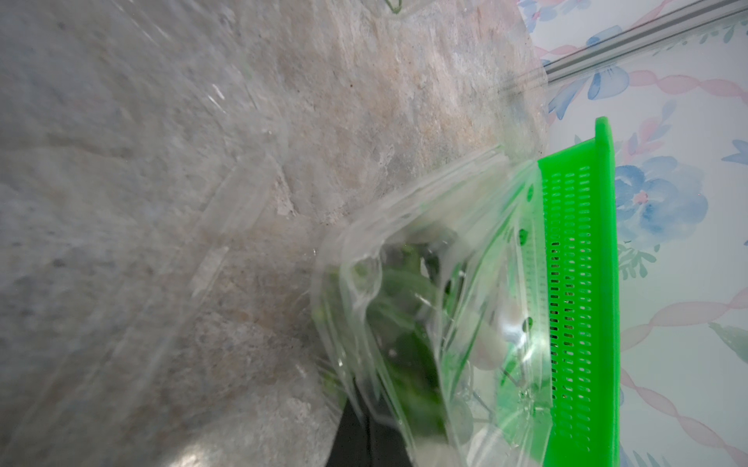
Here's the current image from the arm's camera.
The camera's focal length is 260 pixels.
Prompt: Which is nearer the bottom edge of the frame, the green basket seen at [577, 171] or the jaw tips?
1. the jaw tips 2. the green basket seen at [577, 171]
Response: 1

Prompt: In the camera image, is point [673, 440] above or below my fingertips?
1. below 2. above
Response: 1

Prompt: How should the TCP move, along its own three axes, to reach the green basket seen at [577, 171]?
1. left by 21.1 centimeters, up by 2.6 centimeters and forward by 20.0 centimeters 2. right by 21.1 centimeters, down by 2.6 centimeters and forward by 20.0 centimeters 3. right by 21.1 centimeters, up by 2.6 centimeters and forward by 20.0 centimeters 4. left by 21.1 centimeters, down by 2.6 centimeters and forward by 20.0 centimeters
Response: 3

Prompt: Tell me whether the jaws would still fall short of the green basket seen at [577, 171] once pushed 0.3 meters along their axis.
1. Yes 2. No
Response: 2

